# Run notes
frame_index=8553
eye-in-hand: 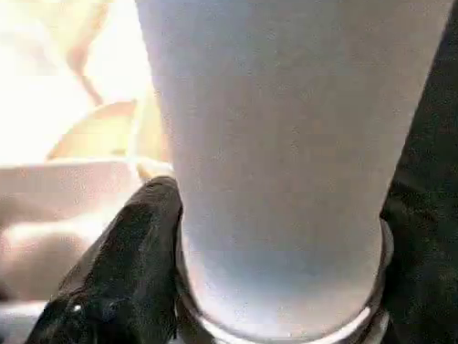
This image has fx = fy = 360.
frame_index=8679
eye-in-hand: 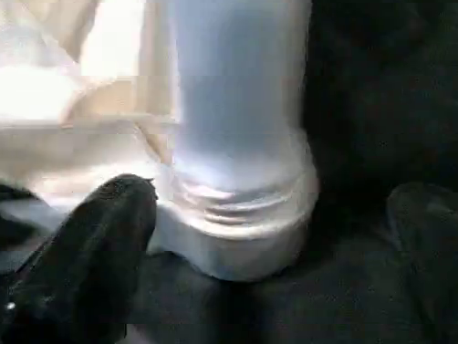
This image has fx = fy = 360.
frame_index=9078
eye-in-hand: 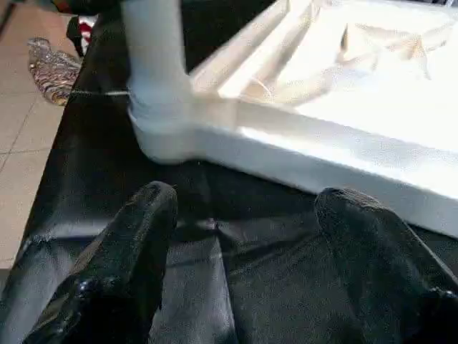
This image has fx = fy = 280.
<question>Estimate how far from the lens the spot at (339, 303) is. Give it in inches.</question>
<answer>6.4 inches.</answer>
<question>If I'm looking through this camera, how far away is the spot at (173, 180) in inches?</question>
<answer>9.0 inches.</answer>
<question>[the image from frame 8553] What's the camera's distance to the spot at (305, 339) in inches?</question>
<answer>3.1 inches.</answer>
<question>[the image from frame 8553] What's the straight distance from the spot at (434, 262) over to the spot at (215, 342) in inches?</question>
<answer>1.9 inches.</answer>
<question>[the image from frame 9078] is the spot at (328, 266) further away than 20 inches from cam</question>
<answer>No.</answer>
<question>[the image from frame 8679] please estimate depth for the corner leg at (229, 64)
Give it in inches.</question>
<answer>4.4 inches.</answer>
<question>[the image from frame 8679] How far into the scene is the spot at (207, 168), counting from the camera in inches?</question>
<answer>4.9 inches.</answer>
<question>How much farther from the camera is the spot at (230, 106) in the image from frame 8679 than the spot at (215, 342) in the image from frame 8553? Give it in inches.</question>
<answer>1.4 inches.</answer>
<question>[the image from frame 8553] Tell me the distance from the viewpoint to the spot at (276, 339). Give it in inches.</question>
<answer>3.1 inches.</answer>
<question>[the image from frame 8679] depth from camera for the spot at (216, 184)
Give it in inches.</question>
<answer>4.9 inches.</answer>
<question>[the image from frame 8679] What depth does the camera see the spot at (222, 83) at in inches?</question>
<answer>4.5 inches.</answer>
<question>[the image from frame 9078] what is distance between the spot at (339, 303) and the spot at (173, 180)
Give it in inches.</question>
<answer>5.7 inches.</answer>
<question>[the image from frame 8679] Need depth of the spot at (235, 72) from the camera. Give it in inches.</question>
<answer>4.4 inches.</answer>
